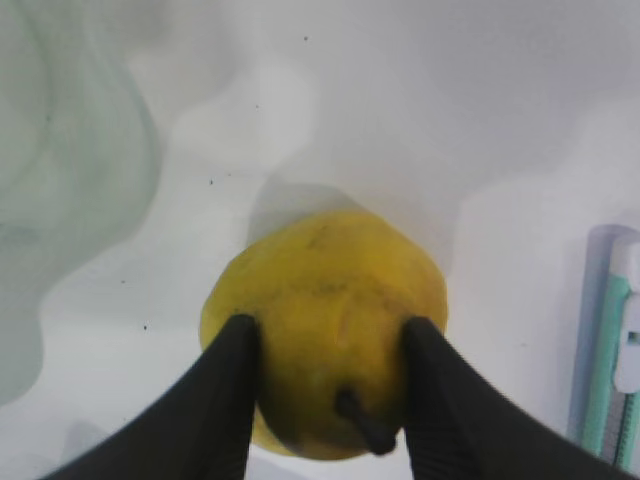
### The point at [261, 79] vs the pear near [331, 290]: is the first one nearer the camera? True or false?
False.

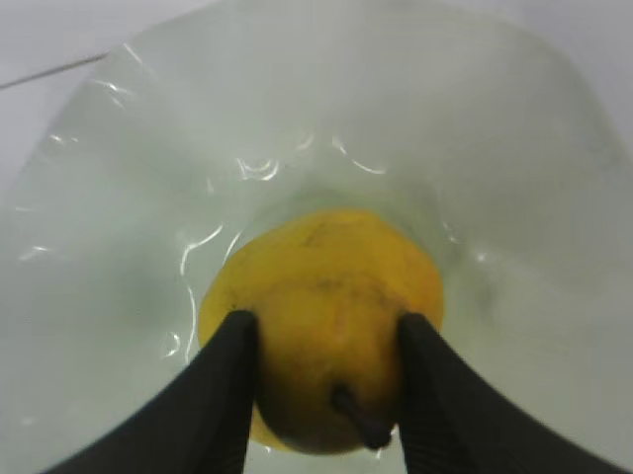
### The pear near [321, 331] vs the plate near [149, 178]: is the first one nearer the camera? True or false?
True.

